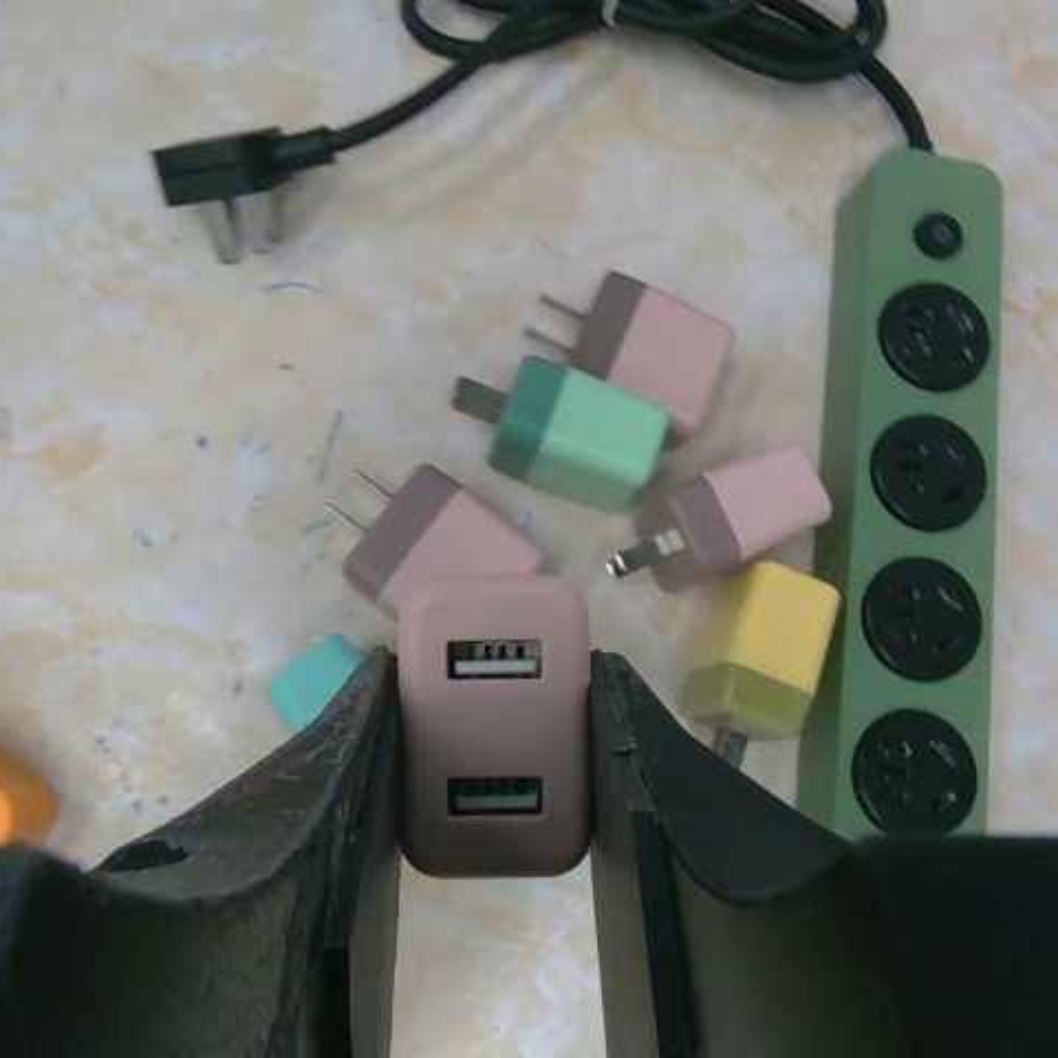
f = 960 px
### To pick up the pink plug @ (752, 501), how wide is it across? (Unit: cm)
2.6

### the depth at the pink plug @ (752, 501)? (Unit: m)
0.267

